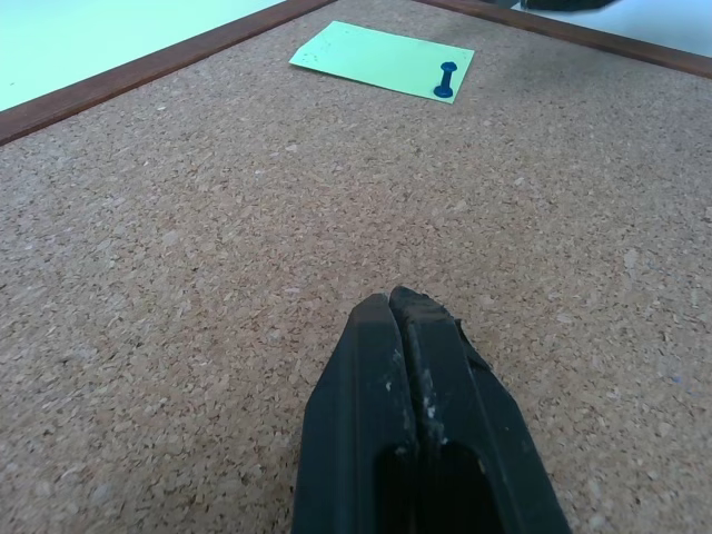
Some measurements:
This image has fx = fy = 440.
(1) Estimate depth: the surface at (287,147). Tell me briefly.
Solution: 5.9 inches.
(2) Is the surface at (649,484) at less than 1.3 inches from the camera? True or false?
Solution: False.
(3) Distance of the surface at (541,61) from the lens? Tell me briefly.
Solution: The surface at (541,61) sits about 7.9 inches away.
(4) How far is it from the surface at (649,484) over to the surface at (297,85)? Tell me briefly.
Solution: The distance is about 6.8 inches.
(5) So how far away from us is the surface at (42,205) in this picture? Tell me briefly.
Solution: Roughly 5.1 inches.
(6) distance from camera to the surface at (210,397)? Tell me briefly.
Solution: Approximately 3.7 inches.
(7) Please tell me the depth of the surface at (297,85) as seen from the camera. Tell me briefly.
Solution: It's 7.1 inches away.
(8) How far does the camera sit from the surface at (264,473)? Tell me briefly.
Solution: Its depth is about 3.3 inches.
